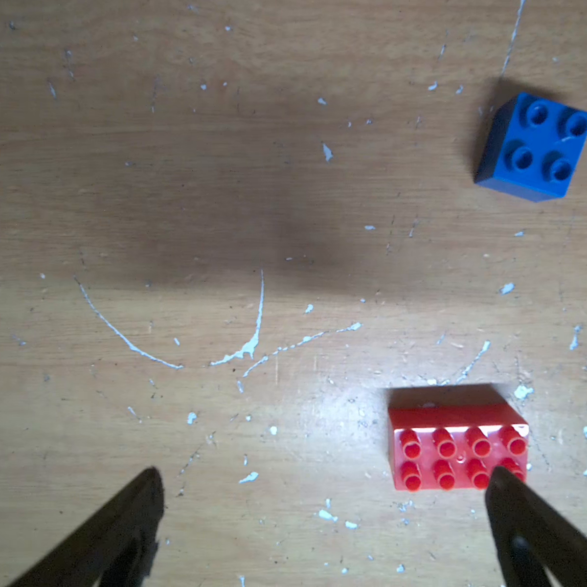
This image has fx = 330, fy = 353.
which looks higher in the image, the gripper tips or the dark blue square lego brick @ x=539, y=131 the dark blue square lego brick @ x=539, y=131
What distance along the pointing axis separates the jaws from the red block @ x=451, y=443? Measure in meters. 0.046 meters
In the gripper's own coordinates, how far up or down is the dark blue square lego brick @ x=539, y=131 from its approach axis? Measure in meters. up 0.083 meters
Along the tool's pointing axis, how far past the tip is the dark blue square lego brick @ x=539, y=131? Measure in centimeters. 8.5 centimeters
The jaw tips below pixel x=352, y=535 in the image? no
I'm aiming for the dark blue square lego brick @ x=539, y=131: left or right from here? right
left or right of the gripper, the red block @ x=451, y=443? right
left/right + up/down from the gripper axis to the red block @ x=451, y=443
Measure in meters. right 0.065 meters, then down 0.040 meters
